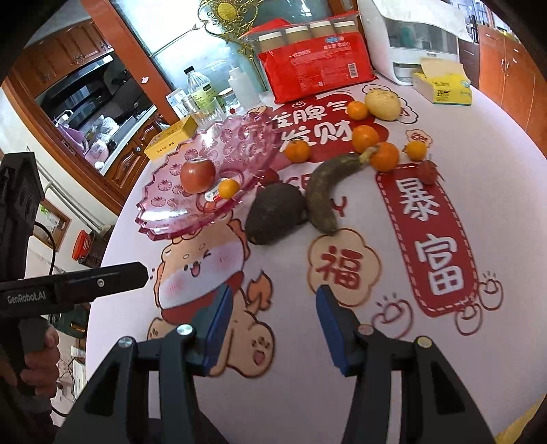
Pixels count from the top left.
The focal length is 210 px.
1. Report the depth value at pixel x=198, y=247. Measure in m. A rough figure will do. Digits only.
0.30
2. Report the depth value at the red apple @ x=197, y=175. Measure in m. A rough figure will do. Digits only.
0.33
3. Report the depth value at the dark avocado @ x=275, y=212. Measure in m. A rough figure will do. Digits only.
0.23
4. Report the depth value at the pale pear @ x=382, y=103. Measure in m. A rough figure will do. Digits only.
0.28
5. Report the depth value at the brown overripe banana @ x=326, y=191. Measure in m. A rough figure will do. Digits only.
0.24
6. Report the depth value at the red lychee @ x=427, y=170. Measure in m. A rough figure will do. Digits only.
0.21
